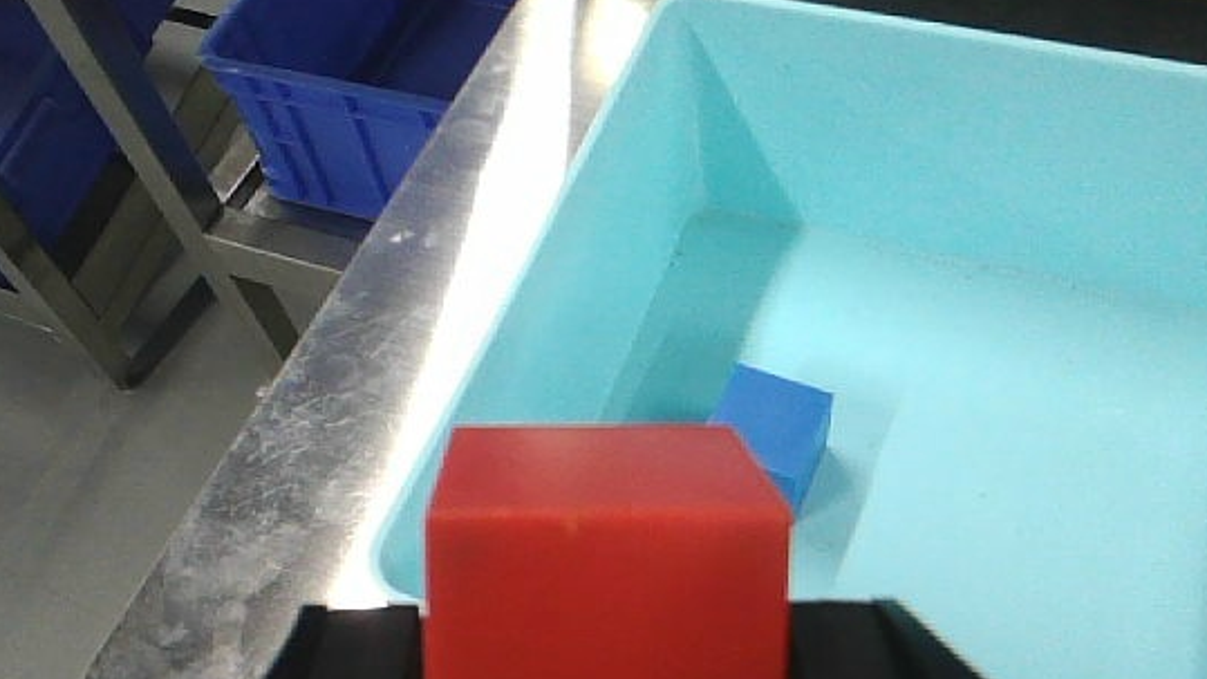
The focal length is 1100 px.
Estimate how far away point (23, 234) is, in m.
1.090
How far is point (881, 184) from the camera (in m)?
0.409
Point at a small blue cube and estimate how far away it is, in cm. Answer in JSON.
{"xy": [775, 426], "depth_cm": 35.3}
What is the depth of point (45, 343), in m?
1.383
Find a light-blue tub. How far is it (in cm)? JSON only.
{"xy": [554, 258], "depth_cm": 33.5}
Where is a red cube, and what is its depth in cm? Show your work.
Pixel: (607, 642)
Edge pixels: (426, 636), (787, 636)
Span in pixels = 787 − 426 = 361 px
True span ≈ 3.3 cm
Distance from the camera = focal length × true span ÷ span in pixels = 1100 × 3.3 ÷ 361 = 10.1 cm
